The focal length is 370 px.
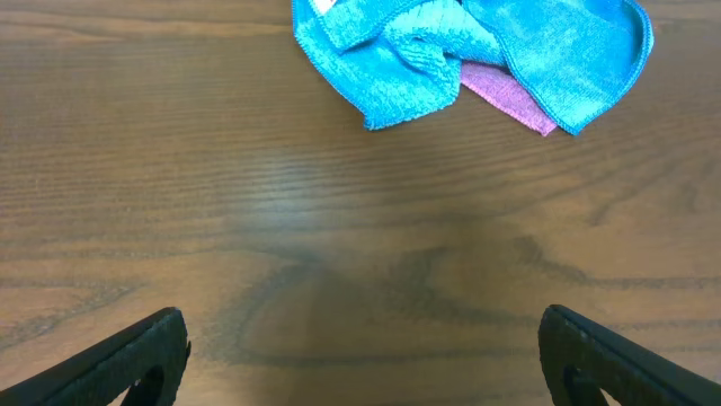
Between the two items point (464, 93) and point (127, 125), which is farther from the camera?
point (464, 93)

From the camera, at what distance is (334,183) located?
219 mm

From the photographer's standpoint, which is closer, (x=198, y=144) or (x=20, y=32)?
(x=198, y=144)

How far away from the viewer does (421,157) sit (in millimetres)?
236

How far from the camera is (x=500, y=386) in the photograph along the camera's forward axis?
0.576ft

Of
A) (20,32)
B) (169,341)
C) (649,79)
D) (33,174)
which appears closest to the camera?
(169,341)

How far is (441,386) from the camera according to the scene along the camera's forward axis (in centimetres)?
17.2

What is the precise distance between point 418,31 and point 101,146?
0.694 ft

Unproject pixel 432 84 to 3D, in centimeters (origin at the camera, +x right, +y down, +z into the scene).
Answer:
(5.2, -8.2, 25.5)

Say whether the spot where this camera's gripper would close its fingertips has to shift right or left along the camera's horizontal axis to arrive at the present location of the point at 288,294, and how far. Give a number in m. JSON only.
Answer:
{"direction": "left", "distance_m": 0.034}

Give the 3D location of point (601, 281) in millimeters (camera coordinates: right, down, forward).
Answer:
(141, 46, 210)

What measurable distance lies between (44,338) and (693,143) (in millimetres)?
424

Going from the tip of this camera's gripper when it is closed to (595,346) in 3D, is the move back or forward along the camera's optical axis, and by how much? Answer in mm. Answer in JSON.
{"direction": "back", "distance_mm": 21}

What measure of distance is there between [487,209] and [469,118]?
0.072m

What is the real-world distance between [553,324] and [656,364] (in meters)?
0.027

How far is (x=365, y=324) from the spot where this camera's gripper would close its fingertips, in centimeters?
9.2

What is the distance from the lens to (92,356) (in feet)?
0.218

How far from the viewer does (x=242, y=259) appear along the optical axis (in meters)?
0.190

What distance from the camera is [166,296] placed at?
17.7 centimetres

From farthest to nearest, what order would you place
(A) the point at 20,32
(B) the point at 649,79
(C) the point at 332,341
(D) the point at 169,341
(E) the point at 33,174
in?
(B) the point at 649,79 → (A) the point at 20,32 → (E) the point at 33,174 → (C) the point at 332,341 → (D) the point at 169,341

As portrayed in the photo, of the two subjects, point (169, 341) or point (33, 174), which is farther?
point (33, 174)

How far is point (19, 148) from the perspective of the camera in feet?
0.669

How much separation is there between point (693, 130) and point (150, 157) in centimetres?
38.9

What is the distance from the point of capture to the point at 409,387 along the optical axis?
0.560ft

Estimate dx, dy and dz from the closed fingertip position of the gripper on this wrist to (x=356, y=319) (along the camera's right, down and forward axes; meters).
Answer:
(0.000, 0.024, 0.088)

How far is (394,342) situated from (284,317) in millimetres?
56

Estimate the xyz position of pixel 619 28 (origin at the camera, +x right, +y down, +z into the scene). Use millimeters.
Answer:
(200, -132, 276)
